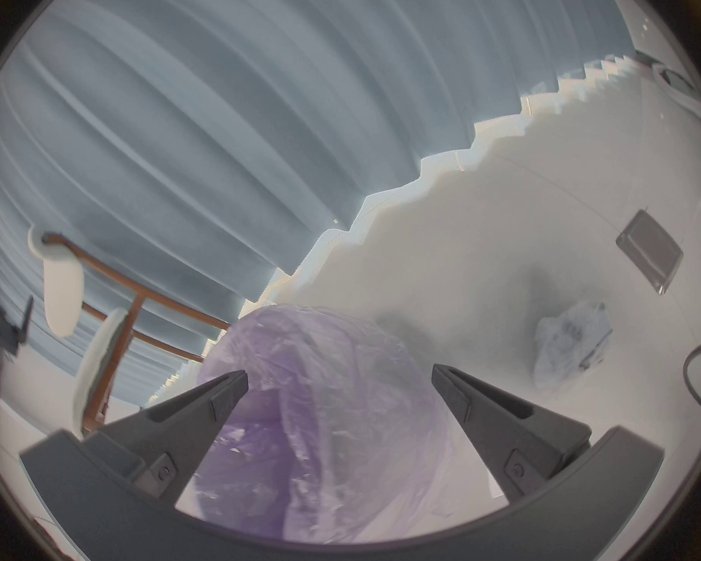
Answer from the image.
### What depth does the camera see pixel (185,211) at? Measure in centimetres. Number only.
46.9

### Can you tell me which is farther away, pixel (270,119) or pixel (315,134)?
pixel (315,134)

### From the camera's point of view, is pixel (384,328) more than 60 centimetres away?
nope

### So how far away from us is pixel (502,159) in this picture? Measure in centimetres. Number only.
36.9

